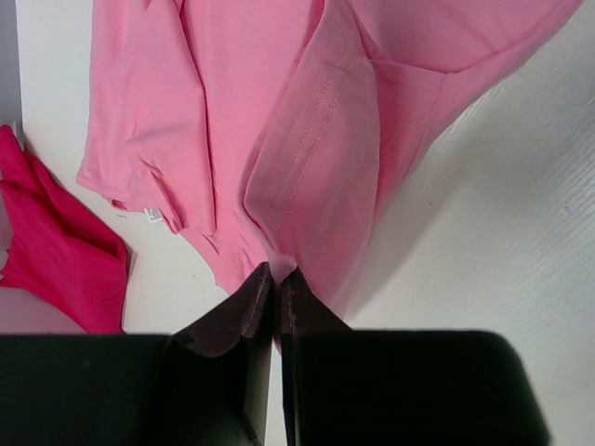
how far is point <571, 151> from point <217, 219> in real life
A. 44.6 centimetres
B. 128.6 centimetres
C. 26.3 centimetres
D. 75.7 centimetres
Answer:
C. 26.3 centimetres
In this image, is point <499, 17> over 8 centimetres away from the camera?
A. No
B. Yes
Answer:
B. Yes
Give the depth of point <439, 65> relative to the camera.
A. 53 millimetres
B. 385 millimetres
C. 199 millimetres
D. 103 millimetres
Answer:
C. 199 millimetres
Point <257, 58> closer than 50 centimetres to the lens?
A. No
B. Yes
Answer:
B. Yes
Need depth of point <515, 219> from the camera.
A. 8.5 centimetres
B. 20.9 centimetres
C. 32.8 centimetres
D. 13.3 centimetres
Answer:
B. 20.9 centimetres
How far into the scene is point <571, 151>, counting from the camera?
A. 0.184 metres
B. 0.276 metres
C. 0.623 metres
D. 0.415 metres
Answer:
A. 0.184 metres
